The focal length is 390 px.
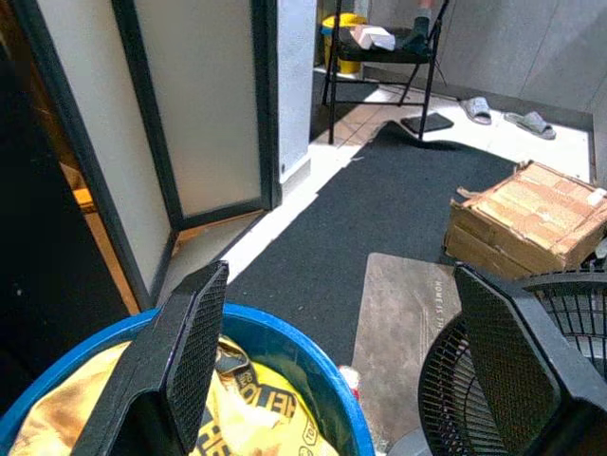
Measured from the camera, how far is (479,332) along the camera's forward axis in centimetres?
9.7

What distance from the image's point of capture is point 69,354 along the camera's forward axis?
1.089ft

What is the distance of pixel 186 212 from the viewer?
3.724 feet

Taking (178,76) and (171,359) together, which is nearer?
(171,359)

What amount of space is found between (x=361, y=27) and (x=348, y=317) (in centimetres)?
113.9

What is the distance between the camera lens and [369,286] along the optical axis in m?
1.039

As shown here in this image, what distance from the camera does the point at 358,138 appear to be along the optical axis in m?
1.652

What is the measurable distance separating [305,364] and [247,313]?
2.84 inches

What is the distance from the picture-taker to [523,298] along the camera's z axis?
8.5 cm

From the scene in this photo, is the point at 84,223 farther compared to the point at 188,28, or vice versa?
the point at 188,28

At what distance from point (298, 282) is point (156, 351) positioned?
38.51 inches

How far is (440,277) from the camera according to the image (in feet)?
3.512

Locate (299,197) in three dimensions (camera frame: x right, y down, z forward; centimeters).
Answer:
(-1.4, -9.2, 132.9)

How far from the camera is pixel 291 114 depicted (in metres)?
1.171

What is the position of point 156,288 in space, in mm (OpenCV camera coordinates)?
(-372, 163, 979)

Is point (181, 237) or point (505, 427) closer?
point (505, 427)

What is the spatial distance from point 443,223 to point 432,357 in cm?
91.1

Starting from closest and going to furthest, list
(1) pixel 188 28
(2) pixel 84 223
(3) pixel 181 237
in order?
(2) pixel 84 223 < (1) pixel 188 28 < (3) pixel 181 237

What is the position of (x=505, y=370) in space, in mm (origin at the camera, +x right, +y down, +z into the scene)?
(44, 32, 83)

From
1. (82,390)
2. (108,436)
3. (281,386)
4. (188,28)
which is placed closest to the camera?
(108,436)

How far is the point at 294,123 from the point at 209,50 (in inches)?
14.04

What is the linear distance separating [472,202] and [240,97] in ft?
2.236

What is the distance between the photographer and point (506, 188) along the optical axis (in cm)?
106.7
